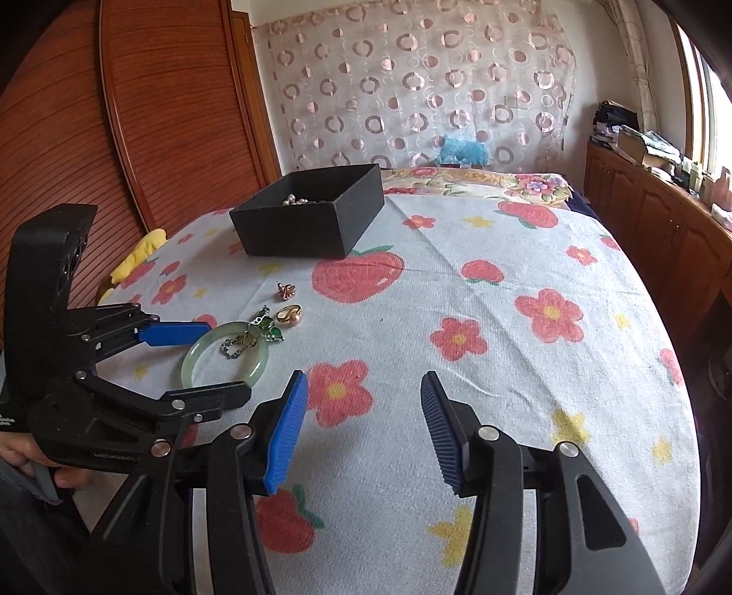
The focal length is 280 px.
Depth estimate for the black box located at (311, 218), please. Report lengths in cm.
=> 23.3 cm
How far off is the surface at (234, 200) from whoever took this picture? Report lengths in cm.
=> 115.5 cm
Give the depth of the surface at (572, 440) relative to the camera. Report lengths in cm.
=> 10.3 cm
Say which is more distant from the camera: the surface at (465, 123) or the surface at (320, 343).
=> the surface at (465, 123)
what depth is the surface at (319, 150) at
Report lengths in cm.
=> 201.8 cm
Tell me if the surface at (401, 224) is beyond 20 cm from the camera.
=> yes
